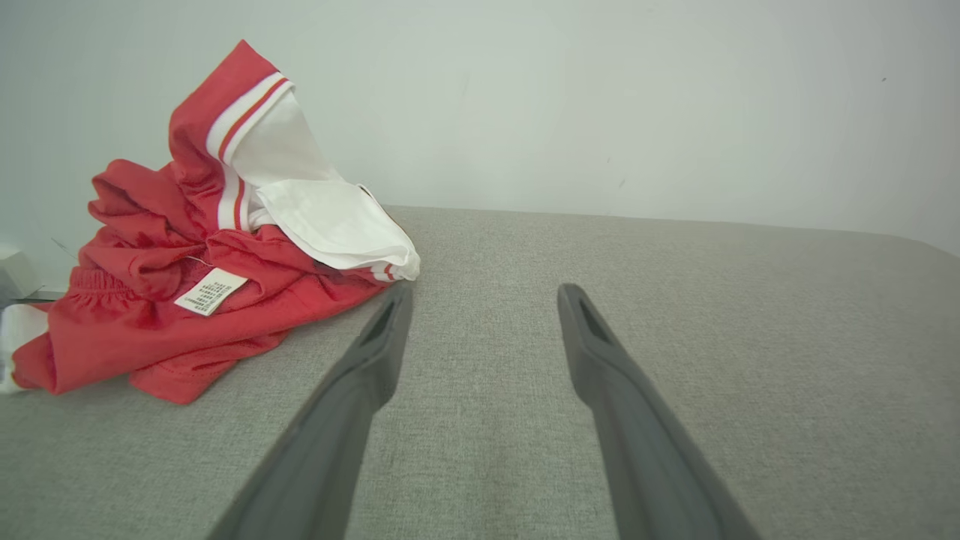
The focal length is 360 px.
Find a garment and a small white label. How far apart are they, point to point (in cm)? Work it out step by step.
Garment: pixel (188, 218), depth: about 23.9 cm
Small white label: pixel (205, 297), depth: about 21.3 cm
Offset in the image plane: about 6.3 cm
Depth offset = 23.9 - 21.3 = 2.6 cm
Straight-line distance = sqrt(offset in the image plane^2 + depth offset^2) = sqrt(6.3^2 + 2.6^2) = 6.8 cm
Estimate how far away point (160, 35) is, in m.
0.49
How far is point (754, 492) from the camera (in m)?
0.18
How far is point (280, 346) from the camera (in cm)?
23.6
